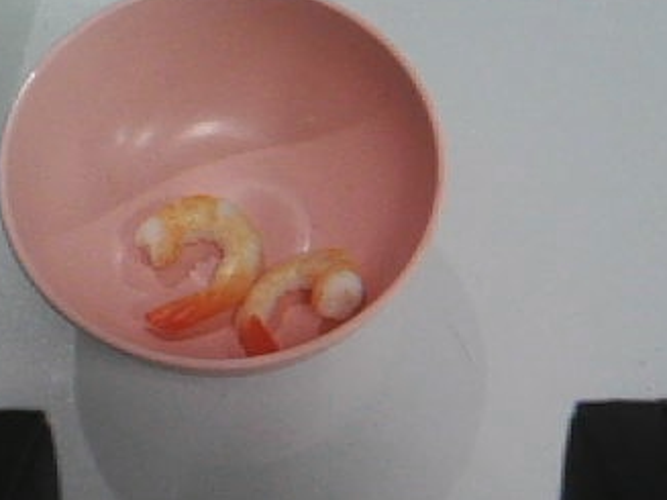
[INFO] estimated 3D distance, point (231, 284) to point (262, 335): 2.4 cm
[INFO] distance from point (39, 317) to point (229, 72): 10.6 cm
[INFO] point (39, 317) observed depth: 34.0 cm
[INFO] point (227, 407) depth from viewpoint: 33.2 cm
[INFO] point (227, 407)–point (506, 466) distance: 9.2 cm
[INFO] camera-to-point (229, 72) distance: 34.7 cm
